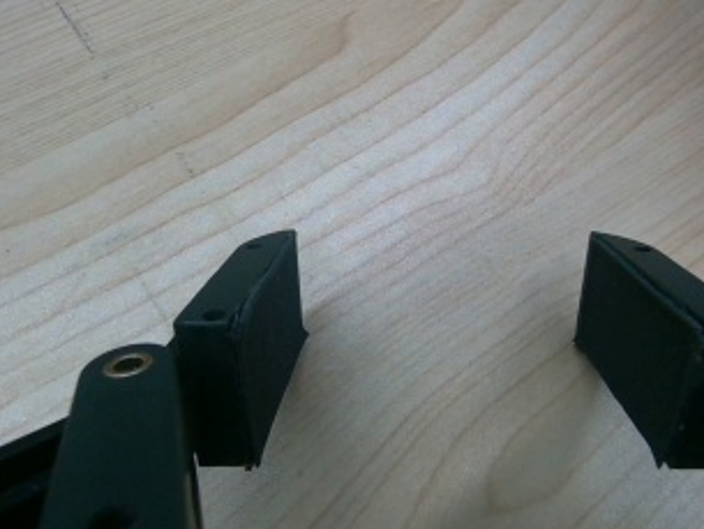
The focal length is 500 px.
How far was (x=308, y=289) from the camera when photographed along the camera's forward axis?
112mm

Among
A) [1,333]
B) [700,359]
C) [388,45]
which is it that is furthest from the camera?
[388,45]

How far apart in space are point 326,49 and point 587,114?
77mm

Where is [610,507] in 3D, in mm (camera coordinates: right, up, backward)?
(47, -44, -86)

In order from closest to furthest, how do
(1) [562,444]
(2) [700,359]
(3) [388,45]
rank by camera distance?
(2) [700,359] → (1) [562,444] → (3) [388,45]

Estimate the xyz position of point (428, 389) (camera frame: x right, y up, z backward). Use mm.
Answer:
(15, -25, -99)

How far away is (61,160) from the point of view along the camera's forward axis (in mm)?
136

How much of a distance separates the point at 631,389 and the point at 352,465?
0.168 feet

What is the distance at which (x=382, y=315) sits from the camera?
10.8 cm

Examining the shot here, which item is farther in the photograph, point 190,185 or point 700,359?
point 190,185

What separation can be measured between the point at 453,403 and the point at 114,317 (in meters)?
0.075

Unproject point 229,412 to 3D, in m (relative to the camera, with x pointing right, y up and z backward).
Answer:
(-0.017, -0.020, -0.071)

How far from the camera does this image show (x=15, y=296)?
0.118m

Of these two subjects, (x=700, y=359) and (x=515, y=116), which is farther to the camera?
(x=515, y=116)

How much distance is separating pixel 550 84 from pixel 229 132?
8.9cm

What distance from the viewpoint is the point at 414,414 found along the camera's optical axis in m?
0.097

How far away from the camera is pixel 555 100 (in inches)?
5.25

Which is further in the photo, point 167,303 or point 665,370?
point 167,303

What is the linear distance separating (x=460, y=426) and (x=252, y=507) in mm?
41

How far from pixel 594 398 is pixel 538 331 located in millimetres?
17

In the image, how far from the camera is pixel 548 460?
0.298ft

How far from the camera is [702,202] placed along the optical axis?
4.49 inches

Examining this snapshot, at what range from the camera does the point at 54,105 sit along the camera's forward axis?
14.6 centimetres
